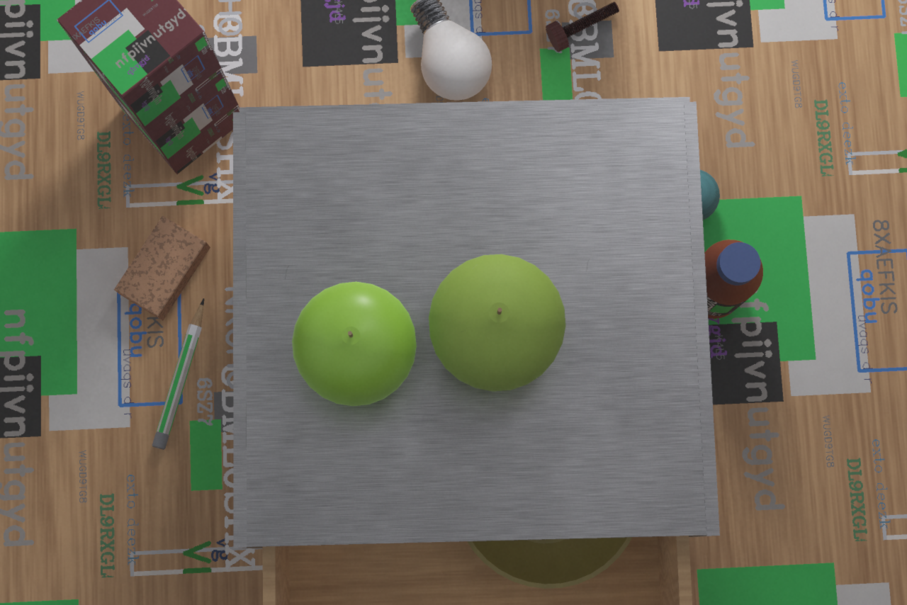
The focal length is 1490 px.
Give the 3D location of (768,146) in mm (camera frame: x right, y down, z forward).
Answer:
(259, -128, 1226)

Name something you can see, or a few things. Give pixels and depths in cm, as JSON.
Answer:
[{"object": "bottle", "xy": [730, 276], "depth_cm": 109.3}, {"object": "bolt", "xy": [571, 29], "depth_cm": 122.5}]

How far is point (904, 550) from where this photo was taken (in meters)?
1.172

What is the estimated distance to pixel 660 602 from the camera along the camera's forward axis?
40.71 inches

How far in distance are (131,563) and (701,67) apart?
611mm

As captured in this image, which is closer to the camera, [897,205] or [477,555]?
[477,555]

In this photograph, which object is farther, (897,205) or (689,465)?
(897,205)

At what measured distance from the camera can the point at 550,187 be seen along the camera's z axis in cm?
96.1

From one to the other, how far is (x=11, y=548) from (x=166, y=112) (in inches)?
14.43

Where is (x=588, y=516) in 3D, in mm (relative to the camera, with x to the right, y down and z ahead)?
(84, 133, 926)

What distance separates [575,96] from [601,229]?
0.302m

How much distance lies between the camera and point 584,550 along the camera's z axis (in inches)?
40.40

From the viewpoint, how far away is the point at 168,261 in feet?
3.882

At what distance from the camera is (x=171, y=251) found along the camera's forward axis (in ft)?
3.887

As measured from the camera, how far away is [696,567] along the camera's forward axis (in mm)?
1169

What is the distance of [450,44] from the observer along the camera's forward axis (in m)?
1.180

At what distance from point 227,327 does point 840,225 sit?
50.3 centimetres

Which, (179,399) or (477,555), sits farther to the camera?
(179,399)
